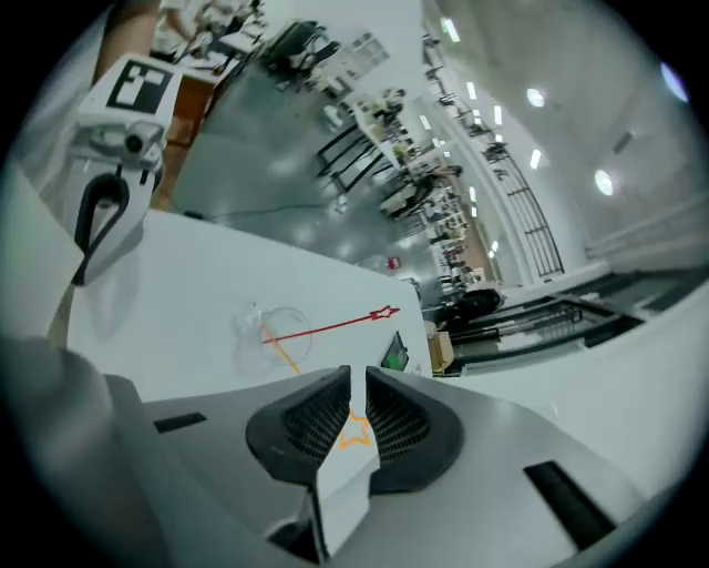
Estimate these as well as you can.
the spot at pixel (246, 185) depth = 1.05 meters
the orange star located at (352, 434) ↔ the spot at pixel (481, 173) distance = 5.68 meters
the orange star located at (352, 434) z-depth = 0.34 meters
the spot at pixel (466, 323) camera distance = 3.04 meters
